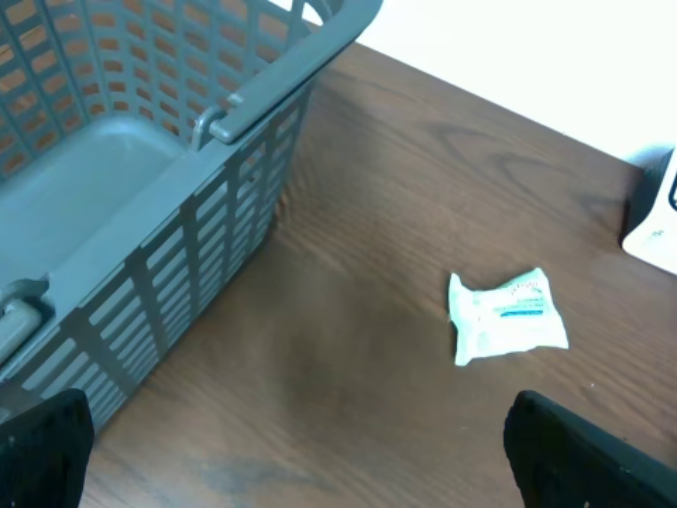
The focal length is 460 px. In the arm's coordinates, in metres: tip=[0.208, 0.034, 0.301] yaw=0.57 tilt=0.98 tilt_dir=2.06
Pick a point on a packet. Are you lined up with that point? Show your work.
Packet: at (507, 318)
Spot straight below the gripper: (241, 489)
Gap right in the image ≈ 0.239 m
Gap up in the image ≈ 0.147 m
Image right, in the arm's axes = (cos(yaw), sin(yaw)) = (cos(0.57), sin(0.57)) = (0.842, 0.540)
Image up, in the arm's axes = (-sin(yaw), cos(yaw)) = (-0.540, 0.842)
Move = gap right × image right + gap up × image up = 0.239 × (0.842, 0.540) + 0.147 × (-0.540, 0.842) = (0.122, 0.253) m
Target = tip + move = (0.208, 0.034) + (0.122, 0.253) = (0.330, 0.287) m
Distance to move = √(0.122² + 0.253²) = 0.281 m
Lined up (within 0.02 m)? 0.281 ≥ 0.02, so no
